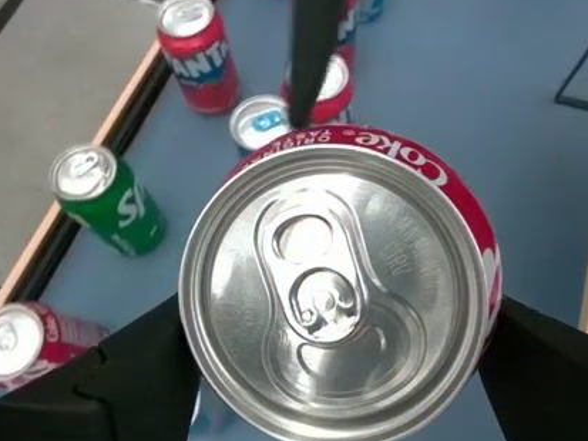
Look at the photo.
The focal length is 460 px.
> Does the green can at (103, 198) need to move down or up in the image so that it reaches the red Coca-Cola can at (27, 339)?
down
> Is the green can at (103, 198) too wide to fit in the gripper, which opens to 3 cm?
yes
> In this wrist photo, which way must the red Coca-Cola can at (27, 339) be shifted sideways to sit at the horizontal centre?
right
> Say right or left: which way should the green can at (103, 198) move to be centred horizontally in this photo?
right
